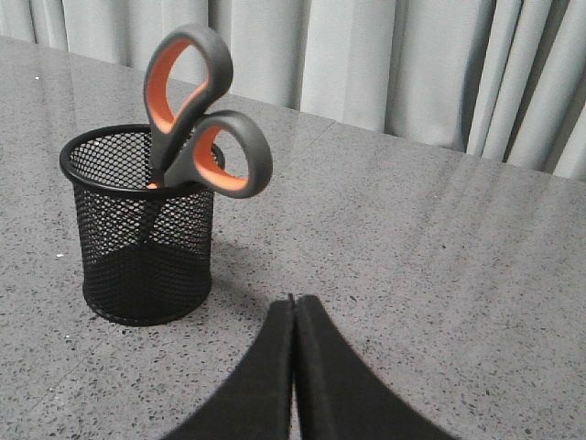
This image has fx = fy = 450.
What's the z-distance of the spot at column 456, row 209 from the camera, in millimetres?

It's about 458 mm away.

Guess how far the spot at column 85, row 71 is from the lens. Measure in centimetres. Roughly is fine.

Around 69 cm.

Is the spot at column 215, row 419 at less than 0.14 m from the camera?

Yes.

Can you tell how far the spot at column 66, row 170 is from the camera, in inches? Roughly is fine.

Around 9 in.

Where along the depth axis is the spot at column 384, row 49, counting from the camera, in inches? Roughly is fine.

It's 24 in away.

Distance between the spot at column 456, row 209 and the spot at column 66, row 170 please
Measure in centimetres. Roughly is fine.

approx 36 cm

